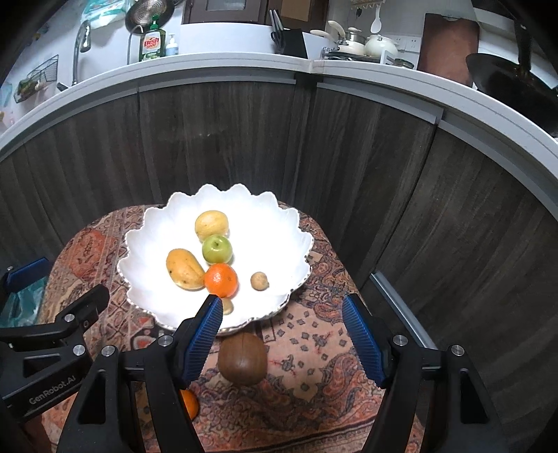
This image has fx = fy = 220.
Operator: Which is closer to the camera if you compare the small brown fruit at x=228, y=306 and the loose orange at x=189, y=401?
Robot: That's the loose orange.
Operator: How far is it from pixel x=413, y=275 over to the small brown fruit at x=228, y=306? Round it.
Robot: ~0.32 meters
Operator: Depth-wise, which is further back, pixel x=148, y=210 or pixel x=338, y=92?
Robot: Pixel x=338, y=92 is farther.
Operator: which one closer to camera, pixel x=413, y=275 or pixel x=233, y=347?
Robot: Looks like pixel x=233, y=347.
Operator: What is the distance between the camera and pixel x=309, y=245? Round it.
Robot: The camera is 0.30 meters from pixel x=309, y=245.
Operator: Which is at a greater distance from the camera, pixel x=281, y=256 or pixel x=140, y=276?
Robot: Pixel x=281, y=256 is deeper.
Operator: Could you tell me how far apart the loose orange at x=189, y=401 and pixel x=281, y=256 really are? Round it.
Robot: Looks like 0.25 meters.
